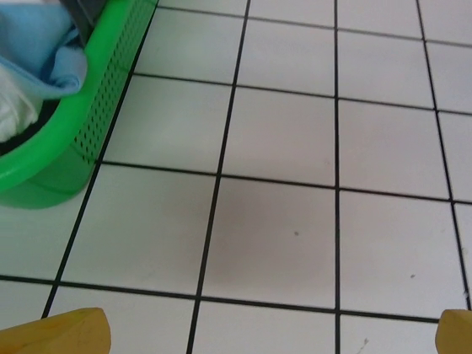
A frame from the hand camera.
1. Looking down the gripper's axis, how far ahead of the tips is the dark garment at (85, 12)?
The dark garment at (85, 12) is 151 mm ahead.
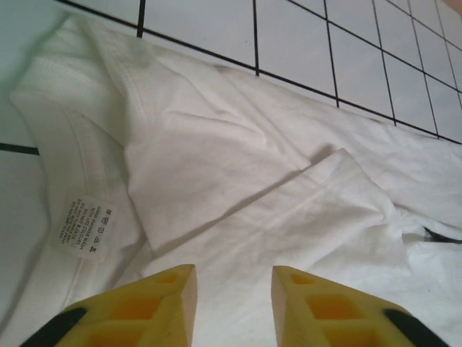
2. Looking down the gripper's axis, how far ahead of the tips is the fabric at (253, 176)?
The fabric at (253, 176) is 123 mm ahead.
